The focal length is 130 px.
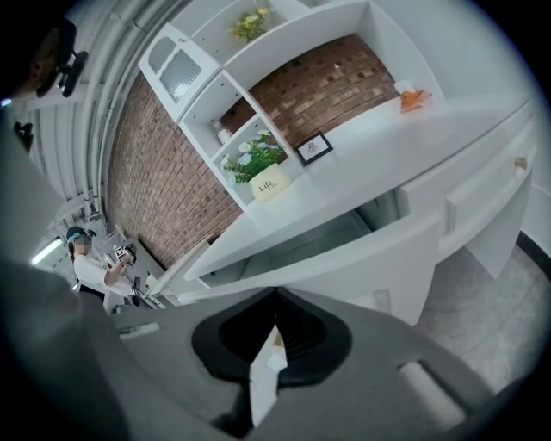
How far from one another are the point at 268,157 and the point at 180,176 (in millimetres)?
933

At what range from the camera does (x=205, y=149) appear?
18.26 inches

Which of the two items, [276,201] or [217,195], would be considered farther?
[217,195]

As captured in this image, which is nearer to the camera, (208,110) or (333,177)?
(333,177)

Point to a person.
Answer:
[85,263]

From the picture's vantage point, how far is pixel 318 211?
118 mm

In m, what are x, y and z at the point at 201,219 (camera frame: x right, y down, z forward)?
(-0.642, -0.022, 1.025)

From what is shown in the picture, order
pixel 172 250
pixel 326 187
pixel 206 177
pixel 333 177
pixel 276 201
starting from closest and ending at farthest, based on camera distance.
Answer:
1. pixel 326 187
2. pixel 333 177
3. pixel 276 201
4. pixel 206 177
5. pixel 172 250

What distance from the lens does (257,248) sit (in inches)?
5.99

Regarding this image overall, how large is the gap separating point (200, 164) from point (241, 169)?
69.0 cm

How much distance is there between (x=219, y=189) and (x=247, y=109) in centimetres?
54.9

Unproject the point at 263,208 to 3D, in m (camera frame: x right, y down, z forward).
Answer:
(-0.033, -0.030, 0.303)

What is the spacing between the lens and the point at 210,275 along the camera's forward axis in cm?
29.6

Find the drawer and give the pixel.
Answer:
(344, 259)

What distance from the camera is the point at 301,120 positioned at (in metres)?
0.587

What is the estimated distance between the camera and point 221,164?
0.327 m

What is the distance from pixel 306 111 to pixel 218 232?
41.94 inches

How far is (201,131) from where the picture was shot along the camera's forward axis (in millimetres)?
487

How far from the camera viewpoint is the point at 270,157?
343mm
